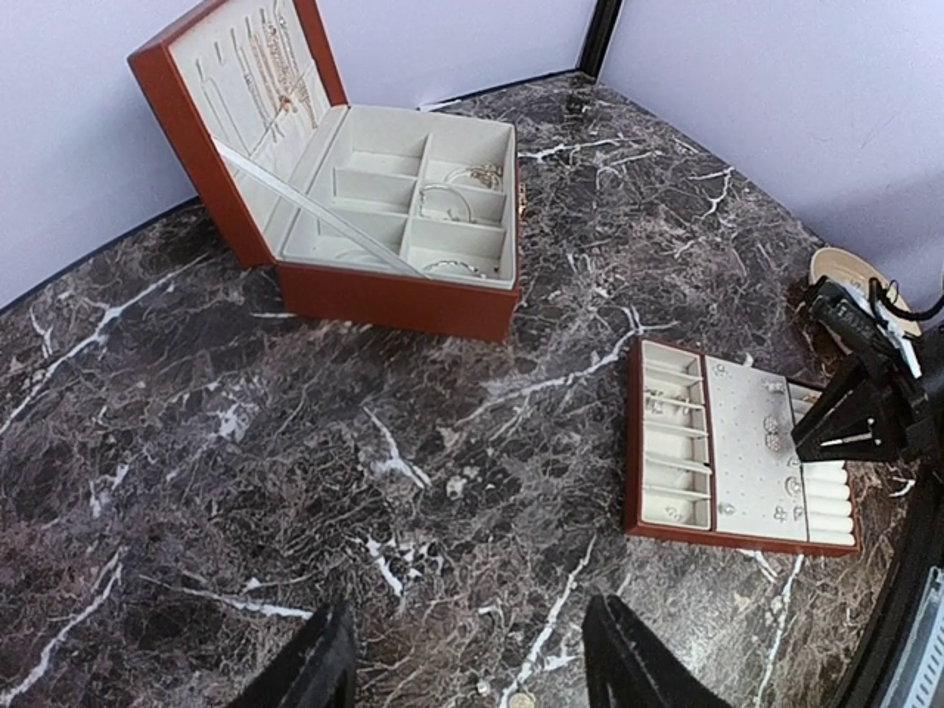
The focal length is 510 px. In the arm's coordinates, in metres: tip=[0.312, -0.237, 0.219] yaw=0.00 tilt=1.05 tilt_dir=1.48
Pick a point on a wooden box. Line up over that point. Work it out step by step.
Wooden box: pixel (381, 214)
Spot straight below the gripper: (416, 655)
Gap right in the picture ≈ -0.044 m
Gap up in the picture ≈ 0.318 m
Picture right, in the arm's axes = (cos(yaw), sin(yaw)) = (cos(0.00), sin(0.00)) = (1.000, 0.000)
Picture up, in the arm's axes = (-sin(yaw), cos(yaw)) = (0.000, 1.000)
Move = gap right * picture right + gap up * picture up = -0.044 * (1.000, 0.000) + 0.318 * (0.000, 1.000) = (-0.044, 0.318) m
Goal = tip + move = (0.312, -0.237) + (-0.044, 0.318) = (0.268, 0.081) m
Distance to move = sqrt((-0.044)^2 + 0.318^2) = 0.321 m
Lined up before the move (within 0.02 m)? 0.321 >= 0.02, so no
